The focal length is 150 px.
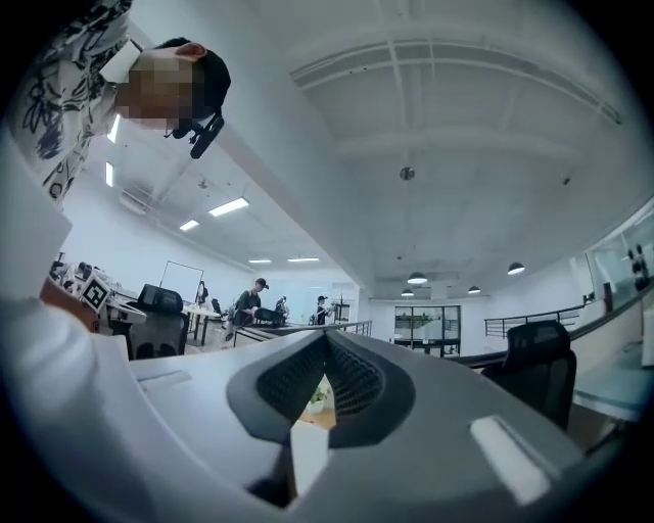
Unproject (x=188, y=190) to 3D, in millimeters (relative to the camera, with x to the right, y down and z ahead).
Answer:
(-3770, -1783, 3189)

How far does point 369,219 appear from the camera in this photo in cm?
380.0

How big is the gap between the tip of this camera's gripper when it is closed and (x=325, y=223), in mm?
1969

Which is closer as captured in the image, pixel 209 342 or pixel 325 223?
pixel 325 223

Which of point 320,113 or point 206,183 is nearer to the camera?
point 320,113

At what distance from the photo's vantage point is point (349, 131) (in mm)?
1925

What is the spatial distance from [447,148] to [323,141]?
1.974 m

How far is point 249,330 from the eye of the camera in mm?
936

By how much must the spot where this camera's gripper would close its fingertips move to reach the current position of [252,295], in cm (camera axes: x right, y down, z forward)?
(-129.1, 65.3, 241.7)

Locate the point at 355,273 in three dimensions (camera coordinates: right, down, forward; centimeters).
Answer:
(68.1, 42.0, 364.2)

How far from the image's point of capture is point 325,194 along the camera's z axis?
2005 millimetres

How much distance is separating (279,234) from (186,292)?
3.353 metres

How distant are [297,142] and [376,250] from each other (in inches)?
175.43

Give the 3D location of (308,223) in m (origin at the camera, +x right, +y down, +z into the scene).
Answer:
(-0.217, -0.381, 1.771)

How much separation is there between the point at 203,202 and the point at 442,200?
622.9 cm

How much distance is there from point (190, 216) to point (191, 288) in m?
2.810

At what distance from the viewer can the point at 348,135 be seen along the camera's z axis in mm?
1984

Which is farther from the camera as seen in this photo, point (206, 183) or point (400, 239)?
point (400, 239)

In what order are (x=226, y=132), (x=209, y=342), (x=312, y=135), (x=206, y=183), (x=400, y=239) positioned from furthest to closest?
(x=400, y=239), (x=209, y=342), (x=206, y=183), (x=312, y=135), (x=226, y=132)

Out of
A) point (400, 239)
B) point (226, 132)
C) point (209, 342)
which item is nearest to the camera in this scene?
point (226, 132)

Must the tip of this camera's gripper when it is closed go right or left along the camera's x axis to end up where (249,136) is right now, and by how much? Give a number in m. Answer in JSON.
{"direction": "left", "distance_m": 0.528}

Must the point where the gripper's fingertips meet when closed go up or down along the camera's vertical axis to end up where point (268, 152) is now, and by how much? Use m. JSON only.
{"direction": "up", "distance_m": 0.859}

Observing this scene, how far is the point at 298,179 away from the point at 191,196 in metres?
4.205

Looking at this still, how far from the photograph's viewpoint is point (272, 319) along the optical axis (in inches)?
56.20

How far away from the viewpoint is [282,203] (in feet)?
4.775

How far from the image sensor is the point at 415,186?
264.3cm

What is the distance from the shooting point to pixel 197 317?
3.043 m
